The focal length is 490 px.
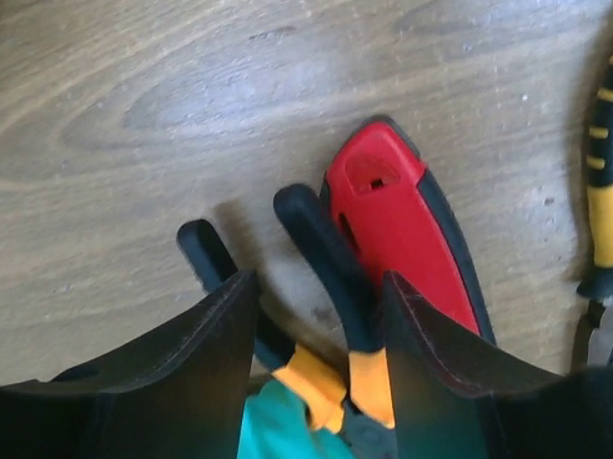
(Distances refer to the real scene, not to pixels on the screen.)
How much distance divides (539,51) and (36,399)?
15.5cm

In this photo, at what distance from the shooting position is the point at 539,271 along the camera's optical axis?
0.548 feet

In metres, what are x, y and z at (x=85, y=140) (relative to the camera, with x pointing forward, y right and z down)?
(0.173, -0.076, -0.031)

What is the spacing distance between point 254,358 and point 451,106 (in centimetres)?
11.8

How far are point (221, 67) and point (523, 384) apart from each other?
13.2 cm

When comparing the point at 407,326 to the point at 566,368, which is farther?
the point at 566,368

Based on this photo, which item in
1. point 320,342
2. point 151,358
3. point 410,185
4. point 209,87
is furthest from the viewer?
point 320,342

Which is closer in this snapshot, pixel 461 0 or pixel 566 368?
pixel 461 0

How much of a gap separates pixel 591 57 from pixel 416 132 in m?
0.06

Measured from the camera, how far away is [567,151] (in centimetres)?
15.3

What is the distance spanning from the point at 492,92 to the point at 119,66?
12.2 cm

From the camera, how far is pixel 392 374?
123 millimetres

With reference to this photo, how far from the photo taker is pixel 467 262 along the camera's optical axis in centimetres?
14.8

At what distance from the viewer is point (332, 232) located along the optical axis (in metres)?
0.15

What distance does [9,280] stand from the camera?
0.20m

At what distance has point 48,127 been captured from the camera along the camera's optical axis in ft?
0.57

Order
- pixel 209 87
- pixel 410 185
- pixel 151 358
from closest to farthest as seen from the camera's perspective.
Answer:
1. pixel 151 358
2. pixel 410 185
3. pixel 209 87

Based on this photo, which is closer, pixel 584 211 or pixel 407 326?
pixel 407 326

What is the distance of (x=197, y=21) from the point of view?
0.15 metres

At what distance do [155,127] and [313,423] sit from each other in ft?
0.39

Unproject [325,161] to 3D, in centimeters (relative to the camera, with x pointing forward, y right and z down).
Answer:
(16.4, 0.6, -2.3)

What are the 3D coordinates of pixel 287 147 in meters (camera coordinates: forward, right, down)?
(0.165, -0.006, -0.027)

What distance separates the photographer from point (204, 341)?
94 millimetres
